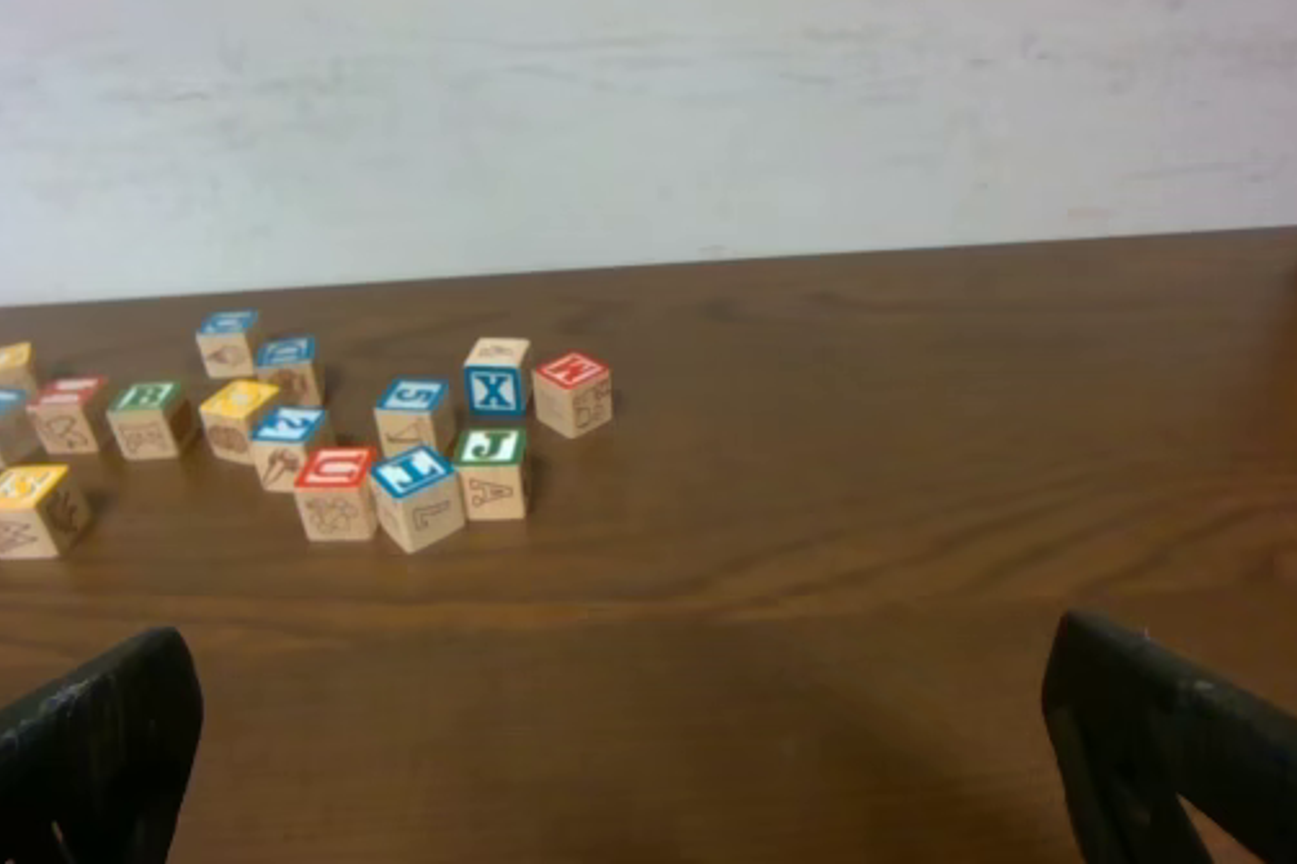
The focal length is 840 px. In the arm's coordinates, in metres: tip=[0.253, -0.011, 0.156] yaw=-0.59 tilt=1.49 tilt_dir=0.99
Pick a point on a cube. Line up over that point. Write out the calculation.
Cube: pixel (32, 514)
Where the gripper would land: below the image
Error right in the image ≈ -0.260 m
Error up in the image ≈ 0.221 m
Image right, in the arm's axes = (cos(yaw), sin(yaw)) = (cos(-0.59), sin(-0.59)) = (0.831, -0.556)
Image up, in the arm's axes = (-sin(yaw), cos(yaw)) = (0.556, 0.831)
Move = error right * image right + error up * image up = -0.260 * (0.831, -0.556) + 0.221 * (0.556, 0.831) = (-0.093, 0.328) m
New position = tip + move = (0.253, -0.011) + (-0.093, 0.328) = (0.160, 0.317) m
Distance to move = sqrt((-0.093)^2 + 0.328^2) = 0.341 m
Lined up before the move (within 0.02 m)? 0.341 >= 0.02, so no
